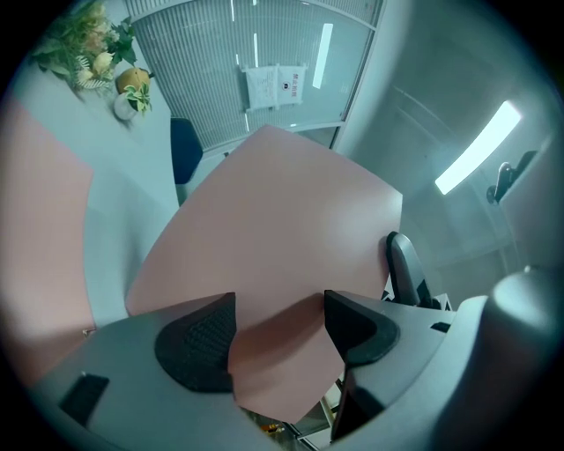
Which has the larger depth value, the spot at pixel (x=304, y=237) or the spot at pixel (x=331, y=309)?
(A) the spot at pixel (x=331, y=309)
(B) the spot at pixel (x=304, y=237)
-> B
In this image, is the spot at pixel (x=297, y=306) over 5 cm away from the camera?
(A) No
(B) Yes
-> B
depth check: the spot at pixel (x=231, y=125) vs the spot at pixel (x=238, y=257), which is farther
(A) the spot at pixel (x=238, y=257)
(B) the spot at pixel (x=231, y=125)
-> B
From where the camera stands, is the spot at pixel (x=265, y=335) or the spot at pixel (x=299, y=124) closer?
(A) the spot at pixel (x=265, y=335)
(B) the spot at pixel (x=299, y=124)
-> A
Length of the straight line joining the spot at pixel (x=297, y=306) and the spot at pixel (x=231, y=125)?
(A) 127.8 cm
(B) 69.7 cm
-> A
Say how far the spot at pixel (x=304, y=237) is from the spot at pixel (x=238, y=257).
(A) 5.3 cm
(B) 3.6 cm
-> A
